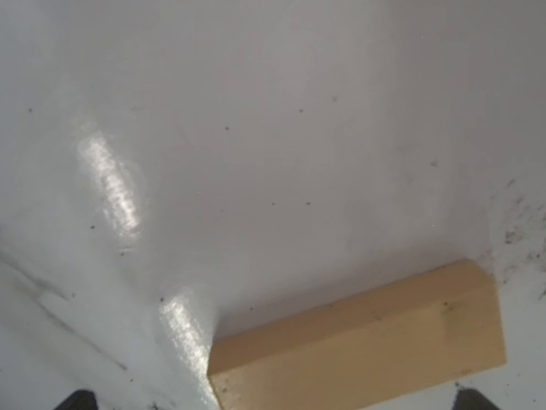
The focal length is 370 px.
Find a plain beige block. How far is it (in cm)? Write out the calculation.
Location: (411, 334)
Edges: (216, 396), (499, 307)
Span in pixels = √((499 - 216)² + (396 - 307)²) = 297 px
Real span ≈ 8.6 cm
Depth = focal length · real span / span in pixels = 370 · 8.6 / 297 = 10.7 cm
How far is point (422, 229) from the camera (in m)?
0.12
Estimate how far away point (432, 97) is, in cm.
10.4
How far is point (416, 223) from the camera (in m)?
0.12
